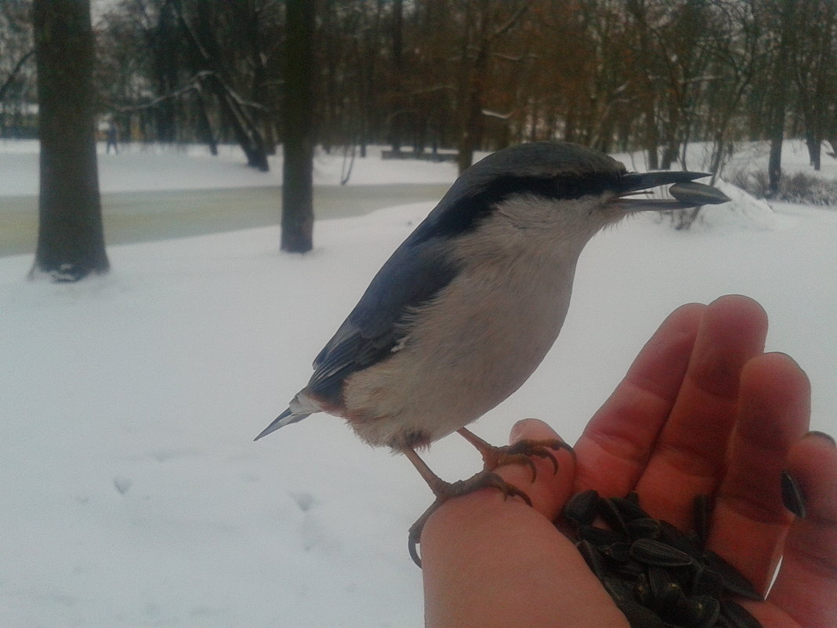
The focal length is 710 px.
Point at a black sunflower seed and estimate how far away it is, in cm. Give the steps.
Position in the image: (659, 553)
Opposite edges: (630, 546), (693, 561)
Span in the image = sqrt((693 - 630)^2 + (561 - 546)^2) = 65 px
Real span ≈ 1.4 cm
Depth = focal length * real span / span in the image = 710 * 1.4 / 65 = 15.3 cm
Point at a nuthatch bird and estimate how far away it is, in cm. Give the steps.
Position in the image: (477, 303)
Opposite edges: (259, 437), (607, 159)
Span in the image = sqrt((607 - 259)^2 + (437 - 159)^2) = 445 px
Real span ≈ 8.6 cm
Depth = focal length * real span / span in the image = 710 * 8.6 / 445 = 13.7 cm
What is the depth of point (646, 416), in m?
0.179
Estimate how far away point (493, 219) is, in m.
0.137
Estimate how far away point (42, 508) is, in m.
0.203
